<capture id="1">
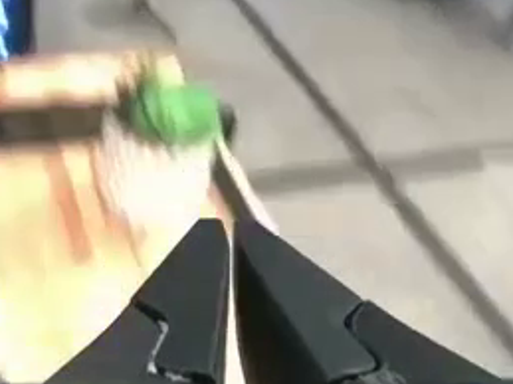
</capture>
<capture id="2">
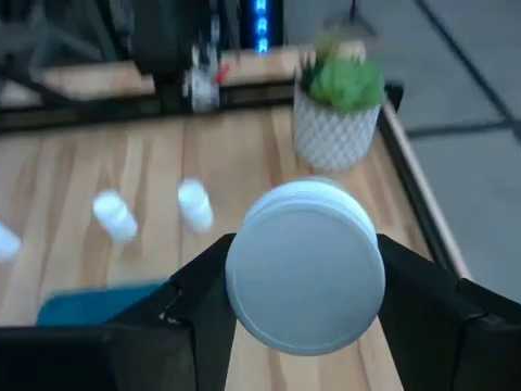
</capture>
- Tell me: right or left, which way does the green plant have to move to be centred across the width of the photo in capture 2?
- left
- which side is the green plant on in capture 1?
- left
